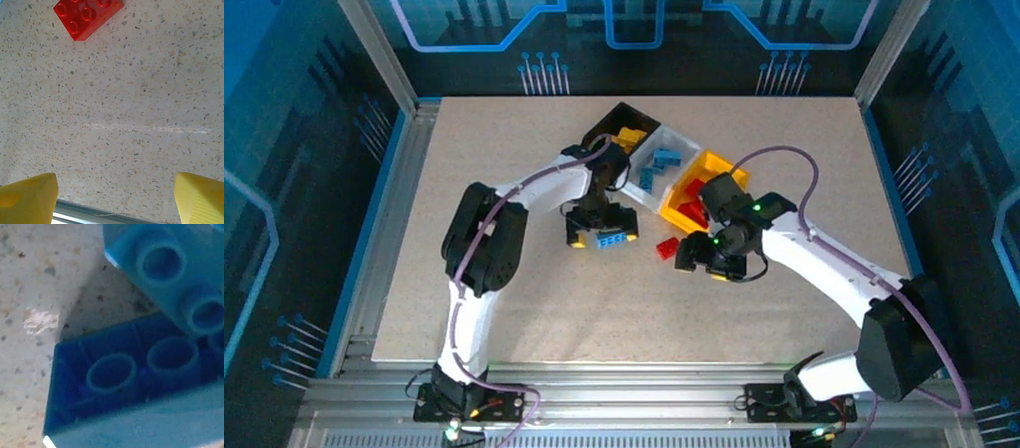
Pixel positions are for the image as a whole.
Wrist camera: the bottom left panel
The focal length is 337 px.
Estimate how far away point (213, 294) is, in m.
0.070
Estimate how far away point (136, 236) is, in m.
0.064
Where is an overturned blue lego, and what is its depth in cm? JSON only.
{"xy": [183, 391], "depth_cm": 7.3}
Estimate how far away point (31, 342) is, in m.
0.096
